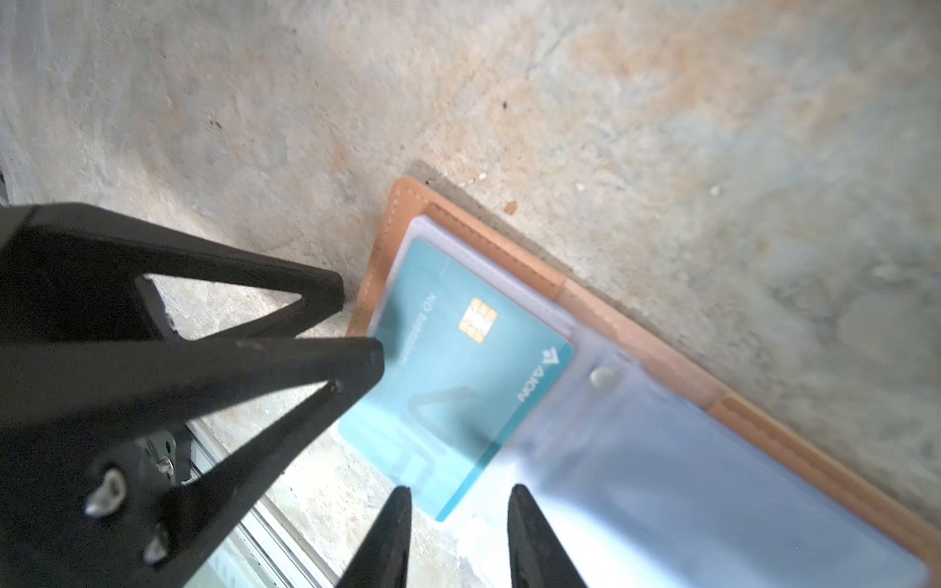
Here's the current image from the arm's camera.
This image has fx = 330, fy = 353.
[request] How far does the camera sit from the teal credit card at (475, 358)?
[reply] 0.101 m
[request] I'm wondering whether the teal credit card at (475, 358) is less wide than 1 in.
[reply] No
